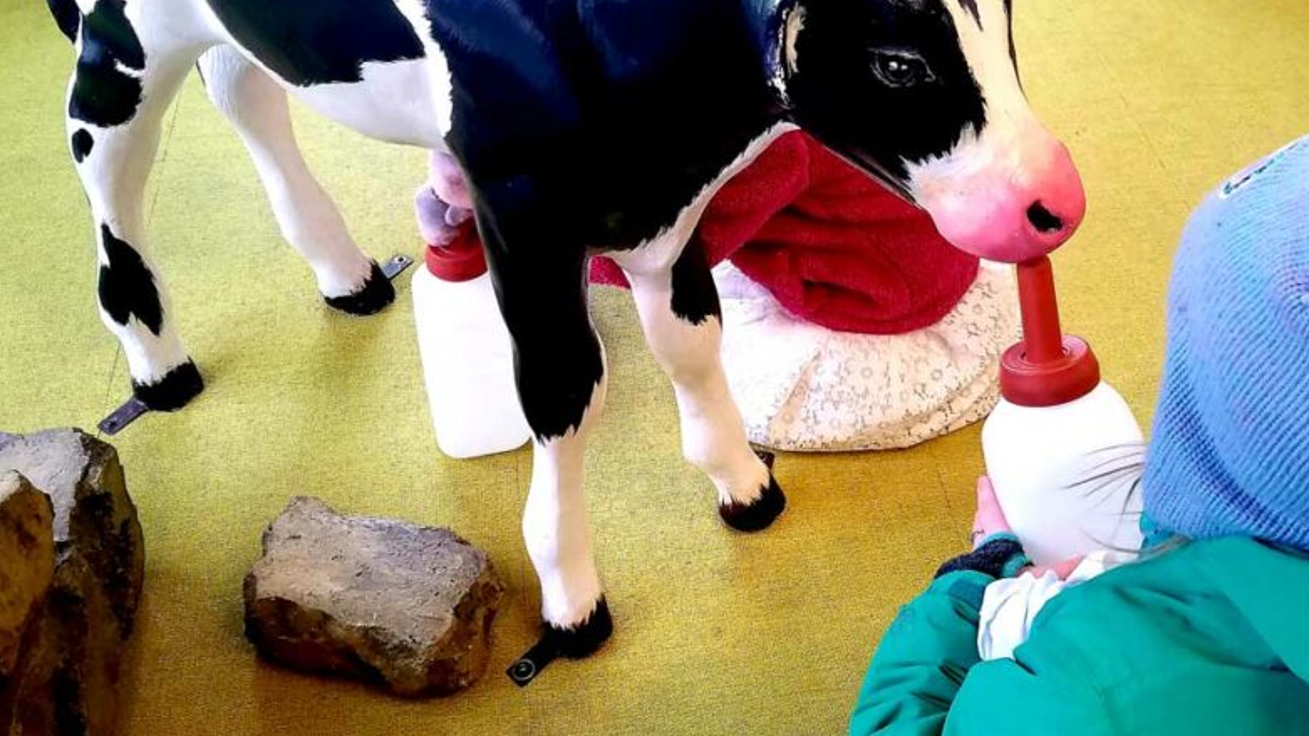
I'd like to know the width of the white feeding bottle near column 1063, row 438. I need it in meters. 0.11 m
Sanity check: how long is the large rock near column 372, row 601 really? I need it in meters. 0.20 m
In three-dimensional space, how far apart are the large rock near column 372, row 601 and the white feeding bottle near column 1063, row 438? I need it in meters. 0.60 m
